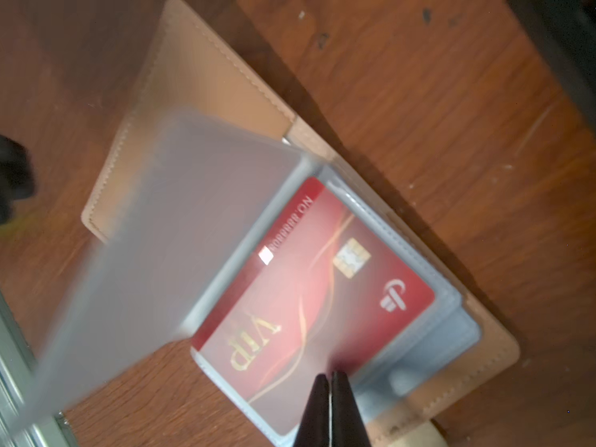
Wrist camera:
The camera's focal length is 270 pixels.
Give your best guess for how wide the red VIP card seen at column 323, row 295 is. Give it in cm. 5.3
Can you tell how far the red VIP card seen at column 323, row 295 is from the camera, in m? 0.093
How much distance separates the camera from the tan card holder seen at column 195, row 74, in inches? 4.2
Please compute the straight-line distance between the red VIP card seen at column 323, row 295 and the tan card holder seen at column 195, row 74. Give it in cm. 9.4
